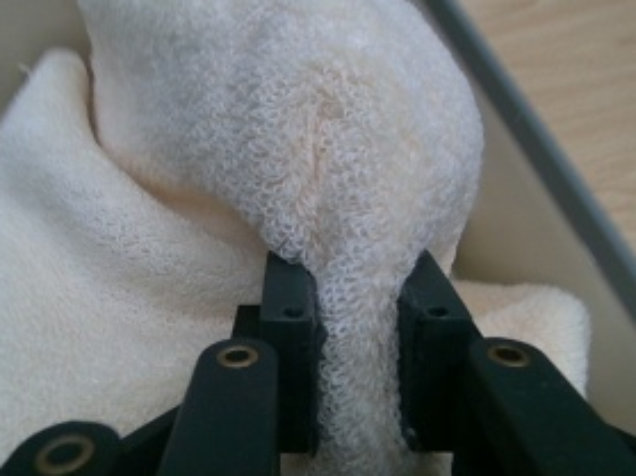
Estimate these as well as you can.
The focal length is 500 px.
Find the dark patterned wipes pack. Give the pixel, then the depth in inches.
I can't answer that: there isn't a dark patterned wipes pack in the photo.
Estimate the true distance between the point at [634, 247] and the point at [388, 281]. Reply in plain English.
Measured in 3D, the distance from the point at [634, 247] to the point at [388, 281] is 9.6 inches.
Where in the image do you see the towel, and how far from the camera (in inches)?
[290, 149], 3.9 inches
